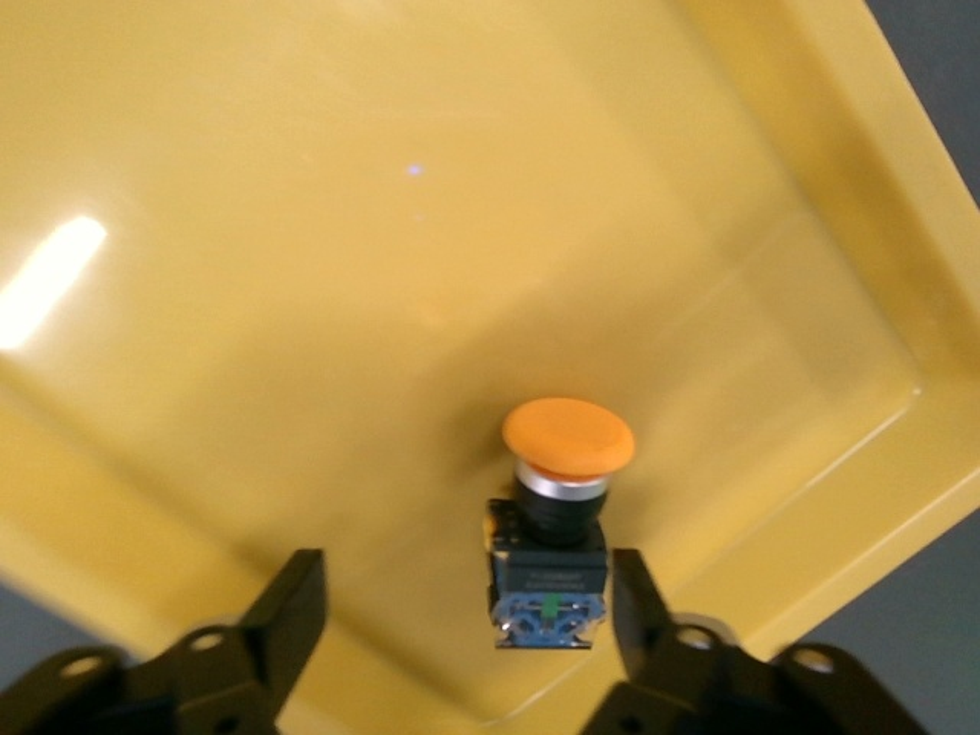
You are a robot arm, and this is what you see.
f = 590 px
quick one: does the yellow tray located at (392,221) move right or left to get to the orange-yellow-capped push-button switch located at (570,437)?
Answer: right
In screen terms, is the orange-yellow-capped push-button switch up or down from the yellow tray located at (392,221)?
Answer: down
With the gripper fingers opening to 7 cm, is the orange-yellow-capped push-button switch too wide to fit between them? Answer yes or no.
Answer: no
